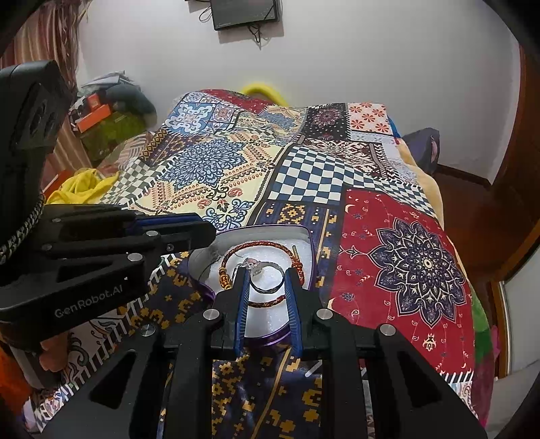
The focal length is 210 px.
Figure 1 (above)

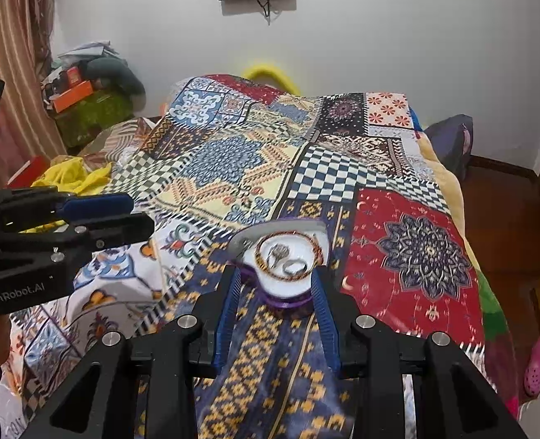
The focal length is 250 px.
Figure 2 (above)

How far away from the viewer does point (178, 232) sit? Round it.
approximately 29 cm
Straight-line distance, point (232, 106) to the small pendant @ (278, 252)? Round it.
approximately 51 cm
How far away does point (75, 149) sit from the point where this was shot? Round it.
approximately 137 cm
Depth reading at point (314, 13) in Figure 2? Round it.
approximately 98 cm
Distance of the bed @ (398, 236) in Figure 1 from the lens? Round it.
approximately 17 cm
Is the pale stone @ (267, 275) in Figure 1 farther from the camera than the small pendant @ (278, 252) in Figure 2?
no
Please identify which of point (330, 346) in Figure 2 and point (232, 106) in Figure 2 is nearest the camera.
point (330, 346) in Figure 2
